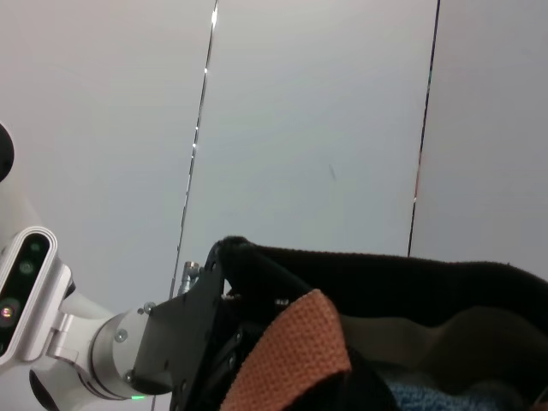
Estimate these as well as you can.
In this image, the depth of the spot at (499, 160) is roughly 77 cm.
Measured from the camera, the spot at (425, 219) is 88 cm away.
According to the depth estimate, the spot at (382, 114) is 89 cm from the camera.
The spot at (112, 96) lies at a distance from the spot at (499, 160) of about 58 cm.
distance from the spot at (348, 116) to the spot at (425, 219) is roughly 22 cm
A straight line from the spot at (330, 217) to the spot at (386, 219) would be 10 cm long.
